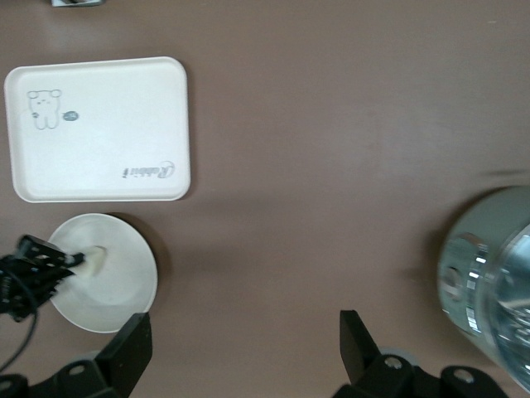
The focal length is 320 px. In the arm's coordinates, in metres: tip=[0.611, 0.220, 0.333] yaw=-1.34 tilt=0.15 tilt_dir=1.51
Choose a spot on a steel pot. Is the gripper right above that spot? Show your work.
Steel pot: pixel (497, 290)
Going straight down, the gripper lands at: (288, 223)
Offset right in the picture: about 0.239 m
Offset up in the picture: about -0.056 m
Picture right, in the arm's axes = (cos(yaw), sin(yaw)) = (cos(-1.34), sin(-1.34)) = (0.229, -0.973)
Picture up, in the arm's axes = (-sin(yaw), cos(yaw)) = (0.973, 0.229)
Move = offset right * picture right + offset up * picture up = 0.239 * (0.229, -0.973) + (-0.056) * (0.973, 0.229) = (0.000, -0.245) m
New position = tip + move = (0.611, 0.220) + (0.000, -0.245) = (0.611, -0.025) m
Distance to move = sqrt(0.000^2 + (-0.245)^2) = 0.245 m
Lined up (within 0.02 m)? 0.245 >= 0.02, so no
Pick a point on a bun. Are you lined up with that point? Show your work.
Bun: pixel (93, 261)
Going straight down, the gripper lands at: (288, 223)
Offset right in the picture: about -0.304 m
Offset up in the picture: about -0.059 m
Picture right, in the arm's axes = (cos(yaw), sin(yaw)) = (cos(-1.34), sin(-1.34)) = (0.229, -0.973)
Picture up, in the arm's axes = (-sin(yaw), cos(yaw)) = (0.973, 0.229)
Move = offset right * picture right + offset up * picture up = -0.304 * (0.229, -0.973) + (-0.059) * (0.973, 0.229) = (-0.127, 0.282) m
New position = tip + move = (0.611, 0.220) + (-0.127, 0.282) = (0.484, 0.502) m
Distance to move = sqrt((-0.127)^2 + 0.282^2) = 0.309 m
Lined up (within 0.02 m)? 0.309 >= 0.02, so no
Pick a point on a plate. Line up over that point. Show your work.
Plate: pixel (120, 283)
Going straight down, the gripper lands at: (288, 223)
Offset right in the picture: about -0.281 m
Offset up in the picture: about -0.104 m
Picture right, in the arm's axes = (cos(yaw), sin(yaw)) = (cos(-1.34), sin(-1.34)) = (0.229, -0.973)
Picture up, in the arm's axes = (-sin(yaw), cos(yaw)) = (0.973, 0.229)
Move = offset right * picture right + offset up * picture up = -0.281 * (0.229, -0.973) + (-0.104) * (0.973, 0.229) = (-0.166, 0.250) m
New position = tip + move = (0.611, 0.220) + (-0.166, 0.250) = (0.445, 0.470) m
Distance to move = sqrt((-0.166)^2 + 0.250^2) = 0.300 m
Lined up before the move (within 0.02 m)? 0.300 >= 0.02, so no
